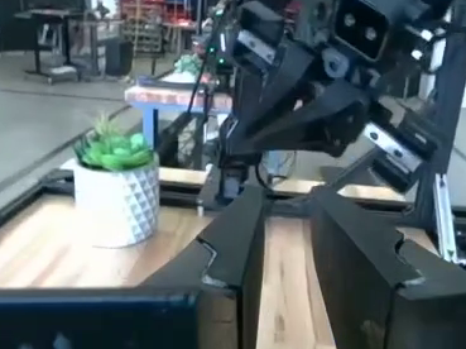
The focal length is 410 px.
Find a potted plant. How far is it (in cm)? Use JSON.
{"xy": [118, 159], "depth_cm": 60.4}
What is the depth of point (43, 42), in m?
5.774
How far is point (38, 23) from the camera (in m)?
5.669
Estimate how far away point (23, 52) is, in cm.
587.8
